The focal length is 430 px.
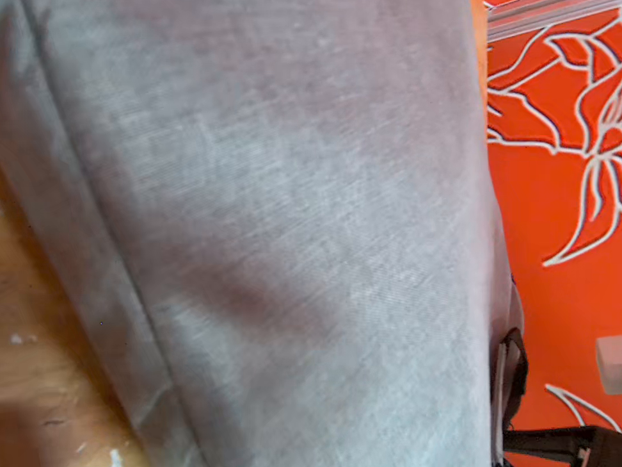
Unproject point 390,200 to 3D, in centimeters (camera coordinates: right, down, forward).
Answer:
(2.6, -1.0, 14.3)

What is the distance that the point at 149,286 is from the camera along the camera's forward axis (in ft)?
0.298

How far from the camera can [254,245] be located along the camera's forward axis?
104mm

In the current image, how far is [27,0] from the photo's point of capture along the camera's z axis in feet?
0.261

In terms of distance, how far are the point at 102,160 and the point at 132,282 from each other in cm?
2.4

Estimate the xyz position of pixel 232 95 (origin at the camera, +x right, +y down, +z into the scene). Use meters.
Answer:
(-0.018, -0.029, 0.101)

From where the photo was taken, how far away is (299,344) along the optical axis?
112 mm

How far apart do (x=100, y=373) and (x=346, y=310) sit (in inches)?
2.63

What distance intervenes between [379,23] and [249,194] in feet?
0.304

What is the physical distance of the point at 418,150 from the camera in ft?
0.536

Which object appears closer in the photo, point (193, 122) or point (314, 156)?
point (193, 122)

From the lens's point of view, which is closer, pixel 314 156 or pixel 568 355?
pixel 314 156

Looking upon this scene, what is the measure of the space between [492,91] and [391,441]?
0.676 meters

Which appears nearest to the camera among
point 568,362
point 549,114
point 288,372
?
point 288,372

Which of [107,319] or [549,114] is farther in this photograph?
[549,114]

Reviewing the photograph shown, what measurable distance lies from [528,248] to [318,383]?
0.607 m

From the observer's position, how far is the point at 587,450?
0.293m

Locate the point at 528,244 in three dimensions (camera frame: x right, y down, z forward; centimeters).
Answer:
(32.0, 1.7, 63.3)

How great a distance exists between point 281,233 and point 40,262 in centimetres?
5.6

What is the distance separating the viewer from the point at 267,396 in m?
0.106

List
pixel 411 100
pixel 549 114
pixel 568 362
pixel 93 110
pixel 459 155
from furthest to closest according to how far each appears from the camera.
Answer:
pixel 549 114
pixel 568 362
pixel 459 155
pixel 411 100
pixel 93 110

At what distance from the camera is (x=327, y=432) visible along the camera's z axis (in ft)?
0.383

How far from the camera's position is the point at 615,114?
1.982ft
